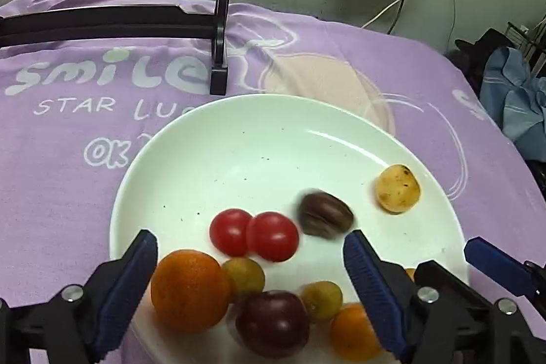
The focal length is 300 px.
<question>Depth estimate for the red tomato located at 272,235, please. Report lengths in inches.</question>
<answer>6.3 in.</answer>
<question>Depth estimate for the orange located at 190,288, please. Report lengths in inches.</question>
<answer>5.1 in.</answer>
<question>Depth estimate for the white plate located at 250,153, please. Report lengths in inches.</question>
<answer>9.7 in.</answer>
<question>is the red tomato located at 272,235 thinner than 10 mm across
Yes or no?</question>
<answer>No.</answer>
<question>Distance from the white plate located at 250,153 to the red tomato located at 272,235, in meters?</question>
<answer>0.096 m.</answer>
